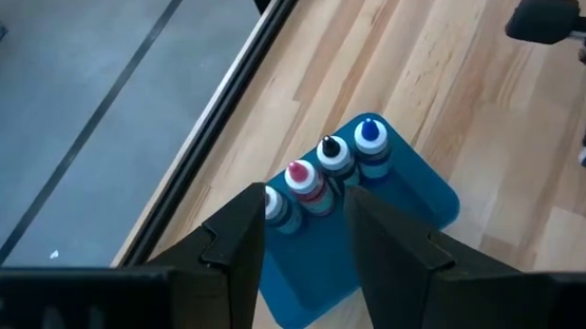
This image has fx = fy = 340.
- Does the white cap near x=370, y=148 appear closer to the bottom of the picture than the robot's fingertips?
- no
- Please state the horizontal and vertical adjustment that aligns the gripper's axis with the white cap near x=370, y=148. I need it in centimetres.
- right: 6.7cm; down: 5.0cm
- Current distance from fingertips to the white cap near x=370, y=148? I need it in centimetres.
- about 20.0cm
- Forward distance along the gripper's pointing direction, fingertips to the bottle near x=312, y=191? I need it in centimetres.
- about 18.4cm
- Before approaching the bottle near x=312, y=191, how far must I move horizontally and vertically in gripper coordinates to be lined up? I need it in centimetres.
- right: 1.8cm; down: 9.4cm
